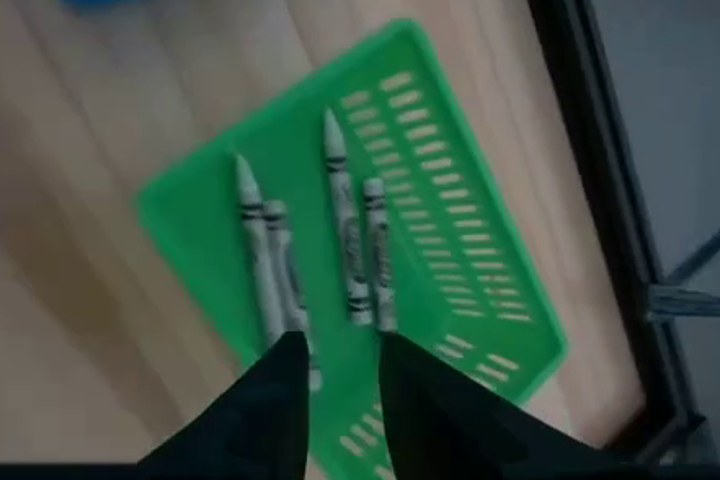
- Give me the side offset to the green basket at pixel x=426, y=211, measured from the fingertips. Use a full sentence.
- The off-center distance of the green basket at pixel x=426, y=211 from the gripper centerline is 1.7 inches right.
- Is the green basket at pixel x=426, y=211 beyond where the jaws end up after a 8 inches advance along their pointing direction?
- No.
